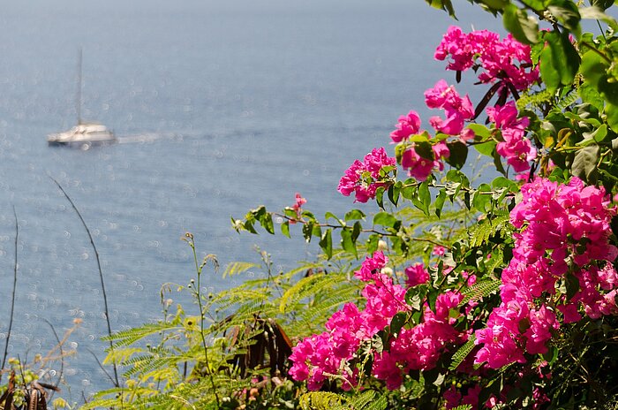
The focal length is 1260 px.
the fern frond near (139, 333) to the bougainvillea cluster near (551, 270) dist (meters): 1.31
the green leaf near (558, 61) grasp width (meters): 0.06
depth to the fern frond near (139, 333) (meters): 3.28
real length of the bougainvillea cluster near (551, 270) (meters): 0.39
